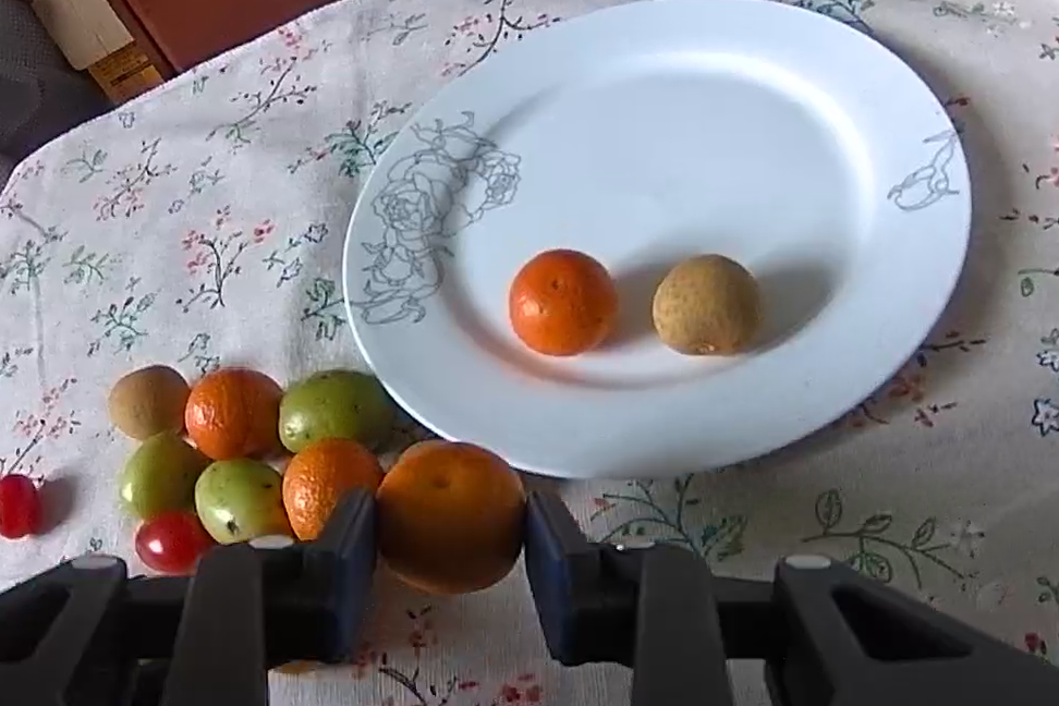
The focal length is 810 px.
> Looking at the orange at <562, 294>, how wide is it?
Around 30 millimetres
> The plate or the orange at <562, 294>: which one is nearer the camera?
The orange
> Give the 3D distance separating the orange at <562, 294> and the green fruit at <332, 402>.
Around 72 millimetres
